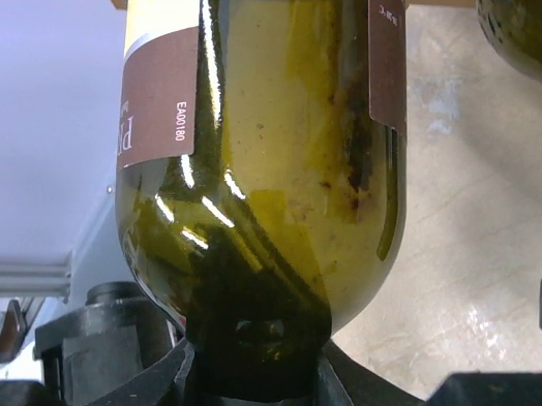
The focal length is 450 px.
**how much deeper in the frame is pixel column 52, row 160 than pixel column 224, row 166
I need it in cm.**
40.1 centimetres

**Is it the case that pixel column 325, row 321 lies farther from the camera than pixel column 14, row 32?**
no

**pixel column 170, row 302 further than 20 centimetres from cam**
no

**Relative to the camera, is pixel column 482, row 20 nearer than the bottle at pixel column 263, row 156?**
no

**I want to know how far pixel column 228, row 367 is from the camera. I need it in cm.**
9.6 centimetres

